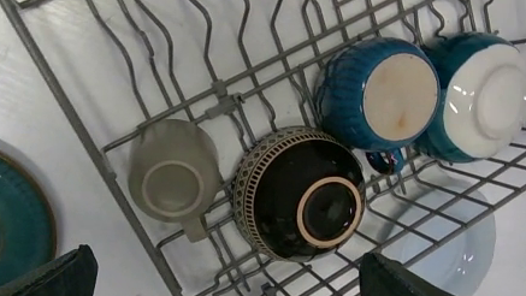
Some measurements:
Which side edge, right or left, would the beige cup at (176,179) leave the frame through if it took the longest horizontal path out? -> right
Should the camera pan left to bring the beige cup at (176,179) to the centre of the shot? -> yes
